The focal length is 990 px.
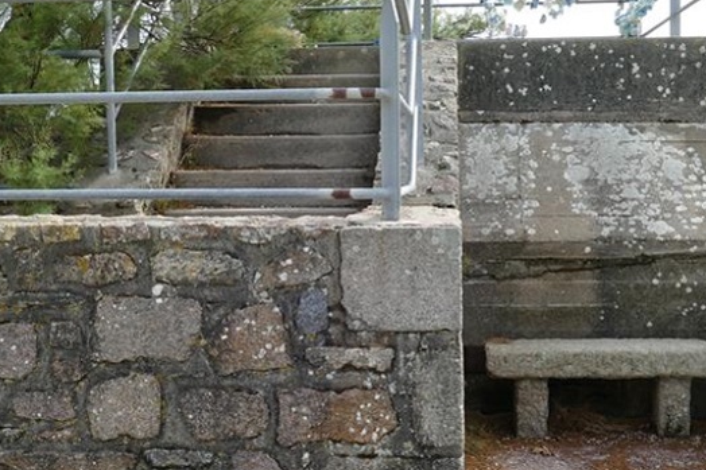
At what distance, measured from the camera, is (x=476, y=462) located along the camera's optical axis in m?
4.18

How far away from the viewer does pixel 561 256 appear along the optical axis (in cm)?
482

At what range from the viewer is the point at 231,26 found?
5.50 metres

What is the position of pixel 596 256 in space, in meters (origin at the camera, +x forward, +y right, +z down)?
(4.81, 1.19, 0.10)

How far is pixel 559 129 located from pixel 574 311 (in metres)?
1.19

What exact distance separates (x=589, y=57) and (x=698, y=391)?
6.53ft

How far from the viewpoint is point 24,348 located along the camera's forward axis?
2820 mm

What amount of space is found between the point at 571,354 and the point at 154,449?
7.30 feet

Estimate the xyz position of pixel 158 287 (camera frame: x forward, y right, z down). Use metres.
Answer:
(2.77, -0.54, 0.15)

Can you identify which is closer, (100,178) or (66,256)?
(66,256)

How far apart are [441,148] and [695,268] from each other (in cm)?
138

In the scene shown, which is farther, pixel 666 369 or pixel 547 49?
pixel 547 49

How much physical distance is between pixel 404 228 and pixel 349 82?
3.39 metres

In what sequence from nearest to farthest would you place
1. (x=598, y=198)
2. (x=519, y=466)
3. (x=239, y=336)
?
(x=239, y=336), (x=519, y=466), (x=598, y=198)

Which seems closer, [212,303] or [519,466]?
[212,303]

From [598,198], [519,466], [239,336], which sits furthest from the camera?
[598,198]

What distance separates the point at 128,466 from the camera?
9.28ft

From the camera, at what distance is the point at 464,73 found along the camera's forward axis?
18.8ft

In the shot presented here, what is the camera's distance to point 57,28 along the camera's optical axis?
4.81 meters

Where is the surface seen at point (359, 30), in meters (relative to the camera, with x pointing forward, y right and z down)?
(9.94, 0.06, -2.06)

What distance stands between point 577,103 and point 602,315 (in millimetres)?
1420

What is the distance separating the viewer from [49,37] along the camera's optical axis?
4810mm

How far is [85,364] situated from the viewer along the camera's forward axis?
2.81 meters
